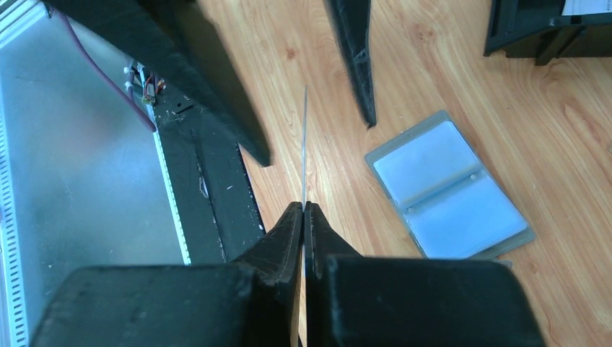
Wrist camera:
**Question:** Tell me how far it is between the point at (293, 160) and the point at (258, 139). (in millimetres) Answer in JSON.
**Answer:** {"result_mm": 275}

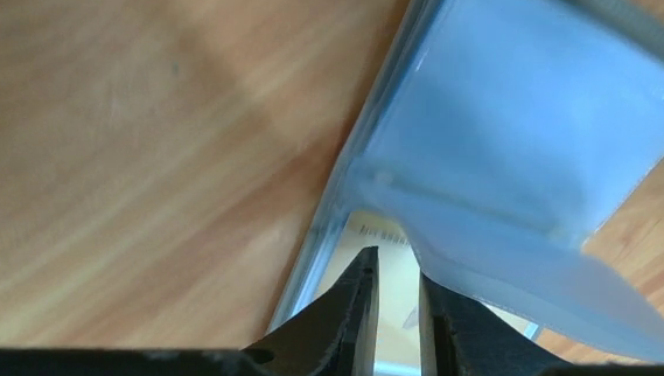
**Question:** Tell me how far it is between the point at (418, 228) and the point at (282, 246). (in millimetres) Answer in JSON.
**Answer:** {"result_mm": 44}

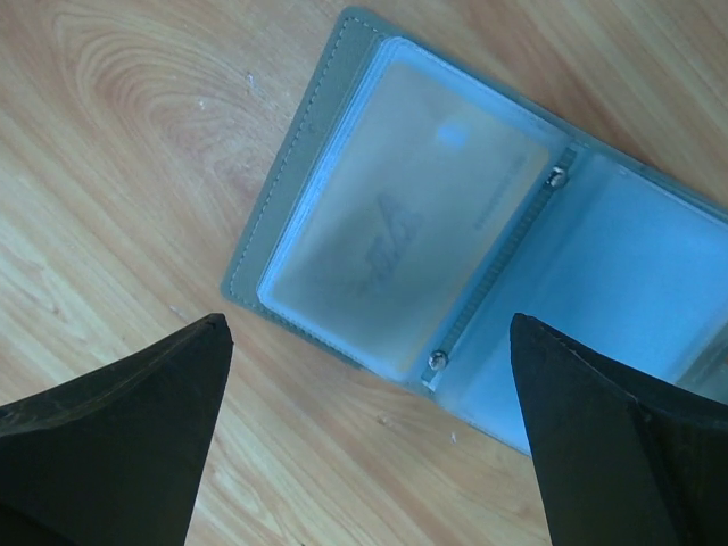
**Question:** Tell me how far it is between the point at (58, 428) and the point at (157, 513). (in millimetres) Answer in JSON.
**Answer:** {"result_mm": 41}

